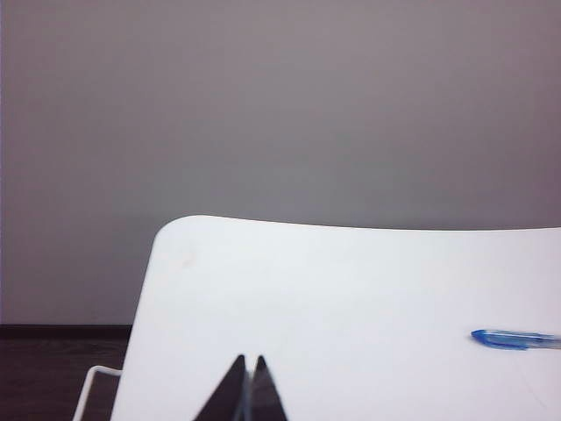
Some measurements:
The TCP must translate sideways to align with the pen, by 20.6 cm to the right.
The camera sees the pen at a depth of 36.9 cm.
